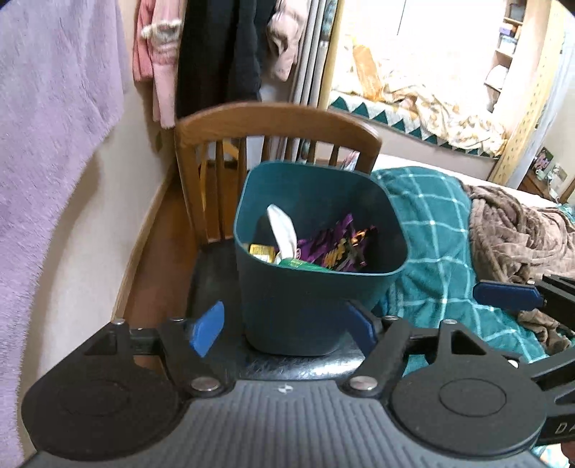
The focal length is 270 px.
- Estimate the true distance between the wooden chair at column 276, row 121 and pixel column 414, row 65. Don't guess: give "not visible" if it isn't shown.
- ~1.51 m.
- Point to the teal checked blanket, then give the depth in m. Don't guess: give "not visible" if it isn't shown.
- column 431, row 234, 0.55 m
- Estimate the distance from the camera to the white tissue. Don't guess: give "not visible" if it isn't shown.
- ~0.45 m.
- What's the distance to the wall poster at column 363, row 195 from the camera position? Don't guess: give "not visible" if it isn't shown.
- not visible
